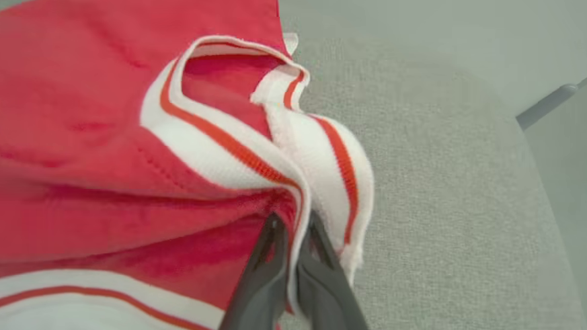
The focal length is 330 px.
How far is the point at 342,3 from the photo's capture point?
22.97 inches

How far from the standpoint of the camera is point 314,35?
0.957 feet

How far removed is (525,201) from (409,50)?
0.178m

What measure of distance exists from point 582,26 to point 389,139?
625 mm

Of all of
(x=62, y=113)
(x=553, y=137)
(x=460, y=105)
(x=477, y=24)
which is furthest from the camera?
(x=553, y=137)

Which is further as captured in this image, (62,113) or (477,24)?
(477,24)

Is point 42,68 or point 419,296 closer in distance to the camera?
point 42,68

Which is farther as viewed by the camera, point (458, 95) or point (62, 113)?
point (458, 95)

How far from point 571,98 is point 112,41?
91.6cm

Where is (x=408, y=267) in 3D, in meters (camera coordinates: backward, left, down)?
(-0.207, -0.072, 0.065)

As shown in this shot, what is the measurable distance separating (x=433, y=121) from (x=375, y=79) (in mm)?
61

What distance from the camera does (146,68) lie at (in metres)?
0.158

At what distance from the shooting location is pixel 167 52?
0.166m

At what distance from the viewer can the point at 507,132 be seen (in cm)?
34.3

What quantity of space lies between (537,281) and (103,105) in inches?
12.25

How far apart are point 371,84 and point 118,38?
0.632 feet

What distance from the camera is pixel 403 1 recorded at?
589mm

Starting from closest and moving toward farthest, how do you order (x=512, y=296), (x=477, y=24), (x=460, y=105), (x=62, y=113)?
1. (x=62, y=113)
2. (x=512, y=296)
3. (x=460, y=105)
4. (x=477, y=24)

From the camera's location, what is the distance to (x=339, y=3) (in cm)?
58.2

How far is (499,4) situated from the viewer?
0.591m

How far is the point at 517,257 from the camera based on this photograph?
25.4cm

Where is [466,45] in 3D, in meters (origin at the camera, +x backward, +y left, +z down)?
(-0.662, -0.330, -0.227)

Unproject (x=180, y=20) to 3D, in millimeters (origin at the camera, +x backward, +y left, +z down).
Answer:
(-181, 60, -77)
